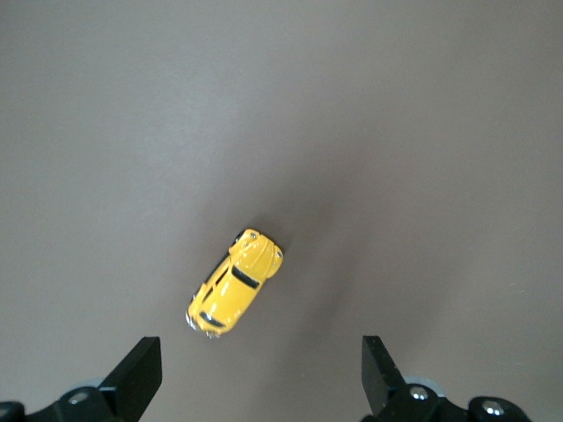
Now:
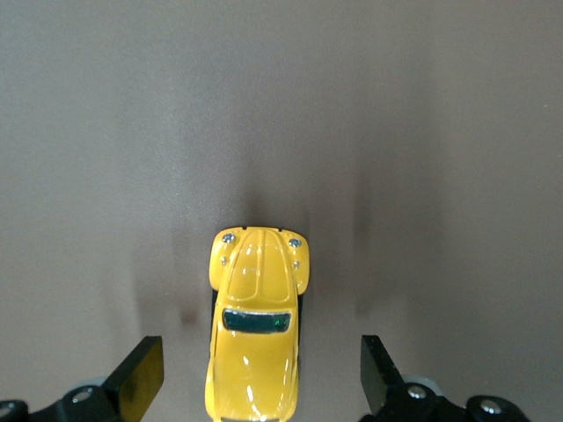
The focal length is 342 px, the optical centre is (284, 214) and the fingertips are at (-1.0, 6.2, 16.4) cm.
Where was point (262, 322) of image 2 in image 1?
[247, 280]
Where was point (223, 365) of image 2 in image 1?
[220, 288]
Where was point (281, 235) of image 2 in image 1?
[274, 247]
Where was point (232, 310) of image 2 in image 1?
[237, 267]
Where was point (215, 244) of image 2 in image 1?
[244, 235]
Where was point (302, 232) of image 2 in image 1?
[283, 250]
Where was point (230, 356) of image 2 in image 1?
[226, 286]
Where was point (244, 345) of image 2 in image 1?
[234, 285]
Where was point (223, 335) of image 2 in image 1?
[228, 276]
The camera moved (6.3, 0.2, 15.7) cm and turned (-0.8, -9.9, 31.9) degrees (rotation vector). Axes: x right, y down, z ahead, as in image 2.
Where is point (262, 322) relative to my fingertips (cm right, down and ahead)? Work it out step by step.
Same point in image 1: (247, 280)
Lens distortion: small
Corrected for the turn = (247, 280) rotated by (0.8, 9.9, -31.9) degrees = (343, 269)
Shift in x = 343 - 262 = 81 px
Pixels from centre = 343 - 284 = 59 px
Depth = (focal length · move right - pixels from centre · move ahead) / shift = (342 · 6.3 - 59 · 15.7) / 81 = (2154.6 - 926.3) / 81 = 1228.3 / 81 = 15.2 cm
Right of the camera = (x - centre x) · depth / focal length = (262 - 284) · 15.2 / 342 = -1.0 cm
Down from the camera = (y - centre y) · depth / focal length = (322 - 214) · 15.2 / 342 = 4.8 cm
Offset = (right, down, depth) - fingertips = (-1.0, 4.8, 15.2) - (-1.0, 6.2, 16.4) = (0.0, -1.4, -1.2) cm
If I closed now, would that point be between the fingertips? maybe
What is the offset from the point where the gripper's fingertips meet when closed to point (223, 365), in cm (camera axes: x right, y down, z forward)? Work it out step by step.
Same point in image 1: (220, 288)
Lens distortion: small
Corrected for the turn = (220, 288) rotated by (0.8, 9.9, -31.9) degrees = (324, 289)
Shift in x = 324 - 223 = 101 px
Pixels from centre = 324 - 284 = 40 px
Depth = (focal length · move right - pixels from centre · move ahead) / shift = (342 · 6.3 - 40 · 15.7) / 101 = (2154.6 - 628) / 101 = 1526.6 / 101 = 15.1 cm
Right of the camera = (x - centre x) · depth / focal length = (223 - 284) · 15.1 / 342 = -2.7 cm
Down from the camera = (y - centre y) · depth / focal length = (365 - 214) · 15.1 / 342 = 6.7 cm
Offset = (right, down, depth) - fingertips = (-2.7, 6.7, 15.1) - (-1.0, 6.2, 16.4) = (-1.7, 0.5, -1.3) cm
If I closed now, would that point be between the fingertips? yes
